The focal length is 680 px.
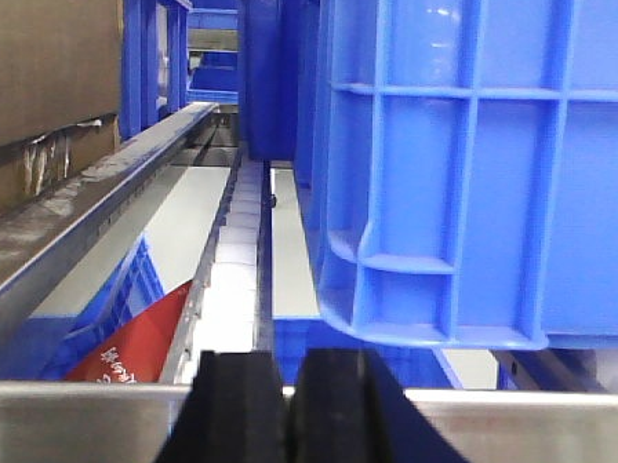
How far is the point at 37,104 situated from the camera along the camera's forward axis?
1.302 ft

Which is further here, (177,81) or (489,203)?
(177,81)

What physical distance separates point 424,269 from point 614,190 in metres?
0.067

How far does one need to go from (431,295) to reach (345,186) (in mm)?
49

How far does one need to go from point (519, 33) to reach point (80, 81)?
0.348 metres

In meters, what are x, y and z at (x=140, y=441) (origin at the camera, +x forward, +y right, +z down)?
(0.176, -0.043, 0.054)

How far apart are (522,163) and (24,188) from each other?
291mm

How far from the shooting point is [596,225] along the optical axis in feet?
0.758

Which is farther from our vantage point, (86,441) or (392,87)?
(392,87)

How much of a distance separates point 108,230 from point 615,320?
0.975 ft

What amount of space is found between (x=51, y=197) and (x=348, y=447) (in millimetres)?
359

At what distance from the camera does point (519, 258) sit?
233mm

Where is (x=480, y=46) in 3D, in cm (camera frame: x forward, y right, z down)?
(20.8, 5.2, -5.7)

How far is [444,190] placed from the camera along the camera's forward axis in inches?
8.93

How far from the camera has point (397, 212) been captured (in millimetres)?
230

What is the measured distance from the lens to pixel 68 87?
1.469ft

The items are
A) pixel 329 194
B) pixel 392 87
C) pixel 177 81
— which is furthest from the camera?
pixel 177 81

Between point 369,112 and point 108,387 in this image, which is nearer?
point 108,387

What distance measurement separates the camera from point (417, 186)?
0.227 meters

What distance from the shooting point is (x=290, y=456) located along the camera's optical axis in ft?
0.279

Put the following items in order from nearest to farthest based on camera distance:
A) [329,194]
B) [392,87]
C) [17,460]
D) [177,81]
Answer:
[17,460] < [392,87] < [329,194] < [177,81]

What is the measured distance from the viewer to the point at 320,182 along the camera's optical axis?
289 millimetres

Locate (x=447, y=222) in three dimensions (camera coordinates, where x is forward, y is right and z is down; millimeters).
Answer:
(229, 46, -3)
